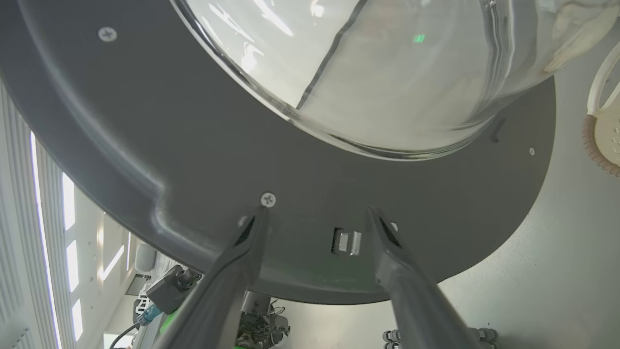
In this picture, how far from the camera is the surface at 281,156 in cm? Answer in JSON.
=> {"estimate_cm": 12.1}
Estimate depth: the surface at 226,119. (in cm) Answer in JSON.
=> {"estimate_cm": 11.8}
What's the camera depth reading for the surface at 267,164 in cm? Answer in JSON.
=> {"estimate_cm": 11.7}
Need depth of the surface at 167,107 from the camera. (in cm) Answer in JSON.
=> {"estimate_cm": 11.0}
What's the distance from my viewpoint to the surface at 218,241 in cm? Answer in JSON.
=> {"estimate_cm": 10.6}
